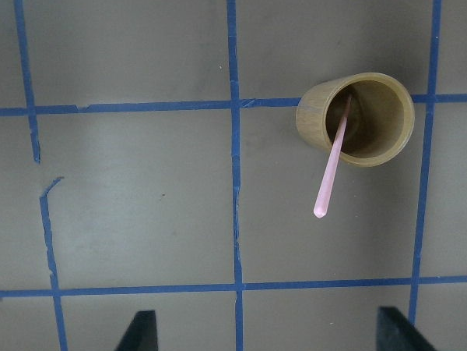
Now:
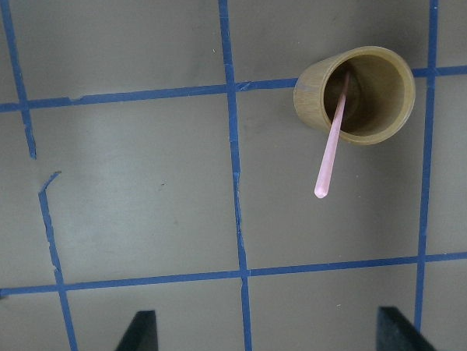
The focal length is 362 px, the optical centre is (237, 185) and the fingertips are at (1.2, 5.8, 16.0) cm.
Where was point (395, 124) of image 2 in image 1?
[394, 148]
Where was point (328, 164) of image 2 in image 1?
[328, 185]
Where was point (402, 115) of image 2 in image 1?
[401, 140]
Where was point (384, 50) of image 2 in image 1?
[386, 77]
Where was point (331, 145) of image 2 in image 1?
[331, 166]
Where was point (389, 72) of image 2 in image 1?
[390, 98]
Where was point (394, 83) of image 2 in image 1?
[394, 108]
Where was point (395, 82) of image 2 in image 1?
[395, 107]
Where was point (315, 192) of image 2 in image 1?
[314, 212]
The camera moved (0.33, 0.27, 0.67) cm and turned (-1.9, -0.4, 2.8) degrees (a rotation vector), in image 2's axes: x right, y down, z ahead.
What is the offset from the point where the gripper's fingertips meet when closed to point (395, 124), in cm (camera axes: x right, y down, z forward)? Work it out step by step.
In image 1: (394, 148)
Lens distortion: small
Corrected for the turn = (394, 148) rotated by (1.9, 0.4, -2.8) degrees = (395, 128)
Parallax in y = 128 - 124 = 4 px, too small to triangulate
Depth by eye ~ 31.7 cm
Right of the camera = (x - centre x) * depth / focal length = (395 - 237) * 31.7 / 362 = 13.8 cm
Down from the camera = (y - centre y) * depth / focal length = (124 - 185) * 31.7 / 362 = -5.3 cm
From the fingertips = (right, down, depth) - fingertips = (13.8, -5.3, 31.7) - (1.2, 5.8, 16.0) = (12.6, -11.1, 15.7) cm
Would closing now pinch that exact spot? no
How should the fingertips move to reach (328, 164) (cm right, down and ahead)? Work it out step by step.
In image 1: (328, 185)
Lens distortion: small
Corrected for the turn = (328, 185) rotated by (1.9, 0.4, -2.8) degrees = (330, 168)
Parallax in y = 168 - 164 = 4 px, too small to triangulate
Depth by eye ~ 26.9 cm
Right of the camera = (x - centre x) * depth / focal length = (328 - 237) * 26.9 / 362 = 6.8 cm
Down from the camera = (y - centre y) * depth / focal length = (164 - 185) * 26.9 / 362 = -1.6 cm
From the fingertips = (right, down, depth) - fingertips = (6.8, -1.6, 26.9) - (1.2, 5.8, 16.0) = (5.6, -7.4, 10.9) cm
Would closing now pinch that exact spot? no
